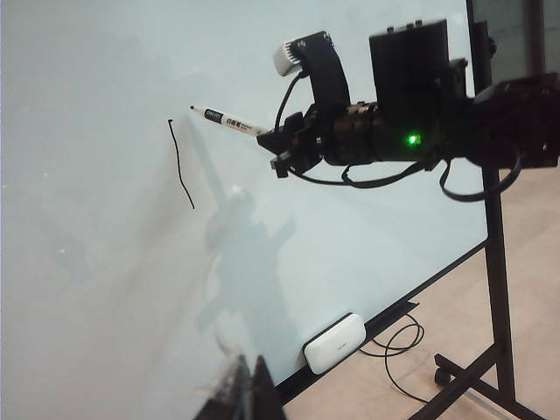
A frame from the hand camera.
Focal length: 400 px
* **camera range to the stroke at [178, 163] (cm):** 54.3
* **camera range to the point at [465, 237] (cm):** 90.4
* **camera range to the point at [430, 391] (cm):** 139.9
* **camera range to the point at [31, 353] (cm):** 50.1
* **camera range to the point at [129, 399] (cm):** 57.9
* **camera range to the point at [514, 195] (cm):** 244.3
